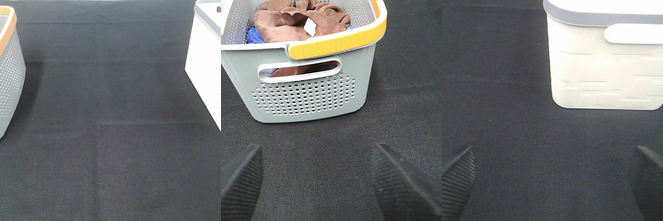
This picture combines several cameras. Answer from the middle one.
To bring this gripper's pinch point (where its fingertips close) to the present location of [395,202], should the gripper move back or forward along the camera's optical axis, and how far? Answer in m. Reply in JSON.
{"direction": "back", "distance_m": 0.026}

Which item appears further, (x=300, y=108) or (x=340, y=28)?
(x=340, y=28)

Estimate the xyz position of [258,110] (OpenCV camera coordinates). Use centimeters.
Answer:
(-13.0, 0.0, 39.6)

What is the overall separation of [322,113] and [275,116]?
8.5 centimetres

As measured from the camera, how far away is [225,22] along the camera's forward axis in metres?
0.39

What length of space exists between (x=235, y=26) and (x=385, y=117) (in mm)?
344

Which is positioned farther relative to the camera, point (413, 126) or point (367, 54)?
point (413, 126)

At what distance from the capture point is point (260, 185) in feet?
0.38

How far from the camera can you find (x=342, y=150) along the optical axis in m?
0.40

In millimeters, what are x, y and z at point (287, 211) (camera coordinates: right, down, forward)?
(-64, 149, 341)

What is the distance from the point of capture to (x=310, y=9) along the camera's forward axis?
1.917 feet

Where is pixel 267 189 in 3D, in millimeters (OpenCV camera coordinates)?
(-101, 125, 360)

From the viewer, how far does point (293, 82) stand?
13.58 inches

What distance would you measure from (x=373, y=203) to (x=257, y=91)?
9.60 inches

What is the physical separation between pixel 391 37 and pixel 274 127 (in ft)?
1.24

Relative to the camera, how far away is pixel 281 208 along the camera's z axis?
0.34m

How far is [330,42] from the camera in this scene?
0.947 feet

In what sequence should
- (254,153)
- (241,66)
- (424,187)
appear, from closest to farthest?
1. (424,187)
2. (254,153)
3. (241,66)

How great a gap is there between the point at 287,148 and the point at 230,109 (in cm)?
16.0

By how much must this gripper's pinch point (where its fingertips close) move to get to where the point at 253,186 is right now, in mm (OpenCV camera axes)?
(-27, 9, -17)

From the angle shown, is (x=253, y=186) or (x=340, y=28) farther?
(x=340, y=28)

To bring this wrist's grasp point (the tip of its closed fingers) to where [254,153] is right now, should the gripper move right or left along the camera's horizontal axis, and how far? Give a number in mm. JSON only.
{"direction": "left", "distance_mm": 27}

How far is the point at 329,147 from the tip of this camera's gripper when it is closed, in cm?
28.5

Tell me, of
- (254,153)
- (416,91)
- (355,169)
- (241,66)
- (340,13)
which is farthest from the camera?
(340,13)

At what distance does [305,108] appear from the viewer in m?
0.40

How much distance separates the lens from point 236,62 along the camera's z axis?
12.10 inches
